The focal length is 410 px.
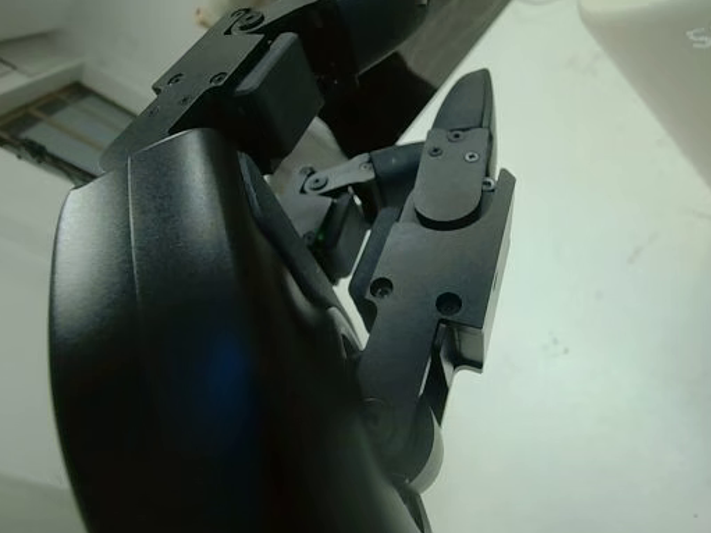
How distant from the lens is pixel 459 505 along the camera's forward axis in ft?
0.687

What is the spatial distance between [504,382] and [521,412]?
1.7 cm

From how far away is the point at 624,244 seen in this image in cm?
19.8

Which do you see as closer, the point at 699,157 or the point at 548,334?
the point at 699,157

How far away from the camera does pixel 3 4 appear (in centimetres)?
219.1

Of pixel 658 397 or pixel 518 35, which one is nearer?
pixel 658 397

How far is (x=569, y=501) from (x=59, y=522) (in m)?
1.377

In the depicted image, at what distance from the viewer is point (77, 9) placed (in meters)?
2.651

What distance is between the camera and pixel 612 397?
176mm

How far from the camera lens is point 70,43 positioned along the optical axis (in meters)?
2.783

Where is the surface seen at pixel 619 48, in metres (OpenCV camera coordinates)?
(0.069, -0.057, 0.101)

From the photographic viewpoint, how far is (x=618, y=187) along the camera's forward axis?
212mm

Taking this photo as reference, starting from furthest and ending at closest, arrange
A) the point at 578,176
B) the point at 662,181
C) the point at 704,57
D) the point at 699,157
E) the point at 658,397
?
the point at 578,176 > the point at 662,181 > the point at 658,397 > the point at 699,157 > the point at 704,57

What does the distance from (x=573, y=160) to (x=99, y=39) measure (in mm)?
3471

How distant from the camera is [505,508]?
0.193 metres

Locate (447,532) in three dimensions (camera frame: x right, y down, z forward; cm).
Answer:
(4.5, 12.9, 20.9)

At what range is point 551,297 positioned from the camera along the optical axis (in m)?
0.216

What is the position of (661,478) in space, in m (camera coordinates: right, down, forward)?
(0.114, 0.079, 0.154)

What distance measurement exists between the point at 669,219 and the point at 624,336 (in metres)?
0.059

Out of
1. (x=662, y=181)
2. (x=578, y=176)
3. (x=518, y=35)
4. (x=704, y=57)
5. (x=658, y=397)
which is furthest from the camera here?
(x=518, y=35)

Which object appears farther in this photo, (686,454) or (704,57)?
(686,454)

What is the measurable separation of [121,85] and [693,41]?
140.77 inches

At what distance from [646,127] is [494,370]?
15.5 centimetres
